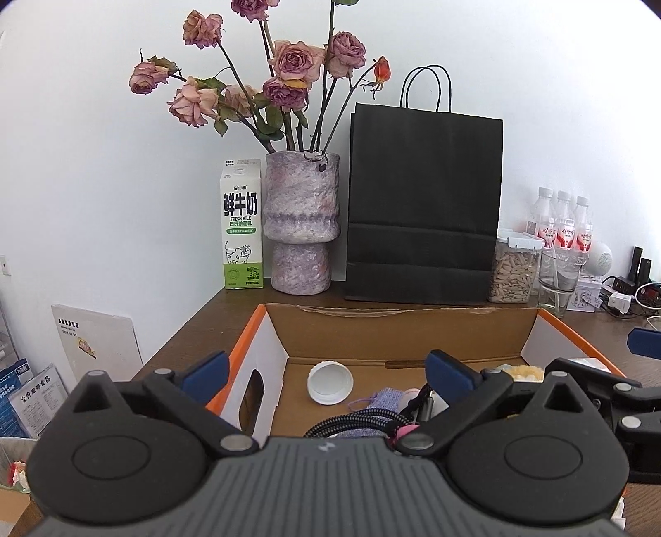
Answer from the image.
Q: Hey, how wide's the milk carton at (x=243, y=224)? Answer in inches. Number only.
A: 2.8
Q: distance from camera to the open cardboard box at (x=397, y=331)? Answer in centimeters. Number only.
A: 32.2
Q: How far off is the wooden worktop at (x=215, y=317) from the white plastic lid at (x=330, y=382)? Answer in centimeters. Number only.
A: 24.7
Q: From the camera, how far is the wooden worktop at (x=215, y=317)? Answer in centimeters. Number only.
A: 44.6
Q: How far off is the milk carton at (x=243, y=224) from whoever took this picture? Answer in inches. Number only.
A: 20.6
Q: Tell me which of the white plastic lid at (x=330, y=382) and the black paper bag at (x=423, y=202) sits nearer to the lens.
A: white plastic lid
